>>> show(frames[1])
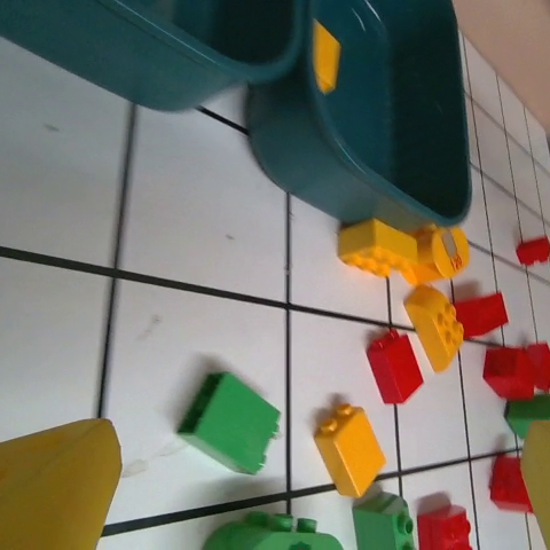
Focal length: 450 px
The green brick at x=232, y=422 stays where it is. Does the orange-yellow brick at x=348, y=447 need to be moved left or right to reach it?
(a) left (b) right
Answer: (a) left
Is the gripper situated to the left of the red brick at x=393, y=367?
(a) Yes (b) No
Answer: (a) Yes
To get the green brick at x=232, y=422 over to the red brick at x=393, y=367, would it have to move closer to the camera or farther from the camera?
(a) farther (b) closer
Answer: (a) farther
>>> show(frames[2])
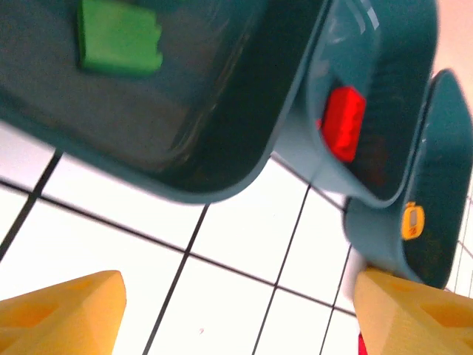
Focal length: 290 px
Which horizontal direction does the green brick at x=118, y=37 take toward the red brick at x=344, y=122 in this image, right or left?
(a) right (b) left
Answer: (a) right
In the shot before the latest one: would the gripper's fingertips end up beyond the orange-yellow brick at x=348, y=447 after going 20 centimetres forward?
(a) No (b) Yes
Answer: (b) Yes
